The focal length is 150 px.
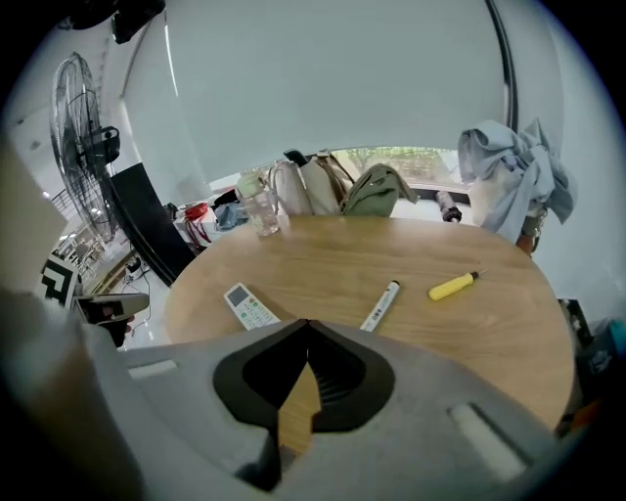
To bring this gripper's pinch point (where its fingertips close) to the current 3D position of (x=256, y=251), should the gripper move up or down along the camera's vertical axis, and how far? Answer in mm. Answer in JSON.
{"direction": "up", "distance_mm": 37}

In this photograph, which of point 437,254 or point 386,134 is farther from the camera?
point 386,134

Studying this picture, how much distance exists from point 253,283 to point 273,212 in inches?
8.83

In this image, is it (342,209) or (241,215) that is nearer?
(342,209)

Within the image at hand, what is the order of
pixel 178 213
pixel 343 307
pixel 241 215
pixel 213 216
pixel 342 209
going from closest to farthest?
pixel 343 307 → pixel 342 209 → pixel 241 215 → pixel 213 216 → pixel 178 213

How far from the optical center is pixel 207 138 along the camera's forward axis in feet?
2.345

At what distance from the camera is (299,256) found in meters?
0.342

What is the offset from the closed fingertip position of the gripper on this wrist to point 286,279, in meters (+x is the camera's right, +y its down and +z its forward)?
(-0.040, 0.015, 0.188)

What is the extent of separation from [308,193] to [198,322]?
0.479 m

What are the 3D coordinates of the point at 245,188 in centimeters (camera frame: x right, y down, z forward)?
(-16.5, -15.1, 35.7)

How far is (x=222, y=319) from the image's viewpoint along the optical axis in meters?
0.241

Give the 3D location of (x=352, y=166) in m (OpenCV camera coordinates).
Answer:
(0.257, -0.468, 0.794)

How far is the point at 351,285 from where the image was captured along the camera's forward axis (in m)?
0.252

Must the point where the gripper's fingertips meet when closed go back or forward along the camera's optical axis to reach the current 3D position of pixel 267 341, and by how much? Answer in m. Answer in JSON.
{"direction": "back", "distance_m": 0.034}

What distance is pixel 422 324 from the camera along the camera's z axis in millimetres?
166

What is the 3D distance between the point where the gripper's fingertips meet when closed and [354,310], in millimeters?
140

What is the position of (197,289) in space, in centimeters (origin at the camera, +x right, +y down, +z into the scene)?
(-28.8, 11.1, 32.0)

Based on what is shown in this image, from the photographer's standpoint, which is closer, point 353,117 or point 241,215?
point 353,117

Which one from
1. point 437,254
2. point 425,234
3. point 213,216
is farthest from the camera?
point 213,216

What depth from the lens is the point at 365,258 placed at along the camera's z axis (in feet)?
0.963

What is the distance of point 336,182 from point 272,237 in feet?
0.911

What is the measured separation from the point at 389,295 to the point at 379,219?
25.7cm

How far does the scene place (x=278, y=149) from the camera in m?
0.656

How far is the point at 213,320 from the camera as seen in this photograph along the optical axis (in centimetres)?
24.1

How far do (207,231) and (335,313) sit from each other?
46.50 inches

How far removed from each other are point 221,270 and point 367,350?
0.398 meters

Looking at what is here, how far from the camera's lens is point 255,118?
22.67 inches
